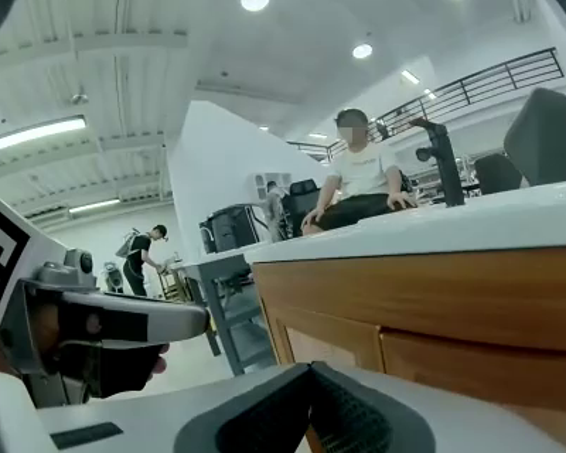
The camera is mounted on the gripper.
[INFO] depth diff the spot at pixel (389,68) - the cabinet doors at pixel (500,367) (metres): 4.78
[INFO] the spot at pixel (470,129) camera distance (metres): 3.76
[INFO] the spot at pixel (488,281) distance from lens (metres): 0.10
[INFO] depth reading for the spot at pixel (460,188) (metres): 0.35
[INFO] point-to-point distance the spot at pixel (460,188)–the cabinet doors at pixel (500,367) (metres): 0.38
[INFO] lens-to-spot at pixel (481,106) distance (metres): 3.34
